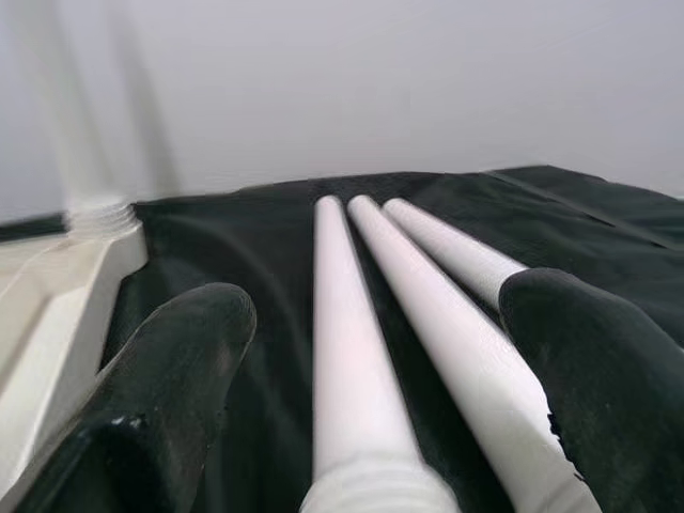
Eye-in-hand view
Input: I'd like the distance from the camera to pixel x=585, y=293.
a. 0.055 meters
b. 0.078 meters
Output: b
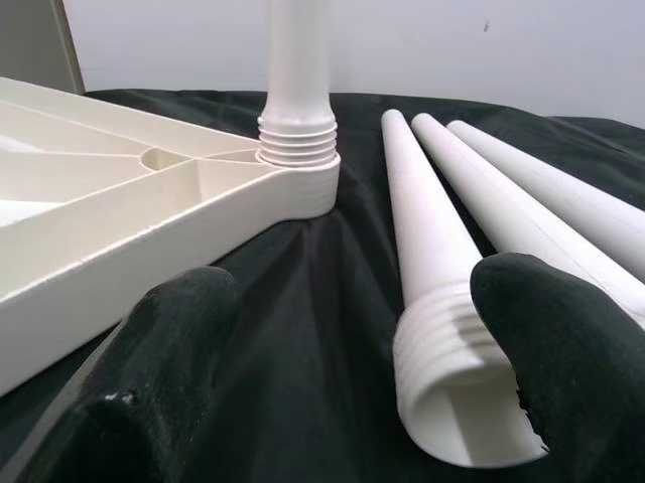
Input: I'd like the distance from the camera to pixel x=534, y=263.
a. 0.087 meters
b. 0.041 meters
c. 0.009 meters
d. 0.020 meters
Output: a
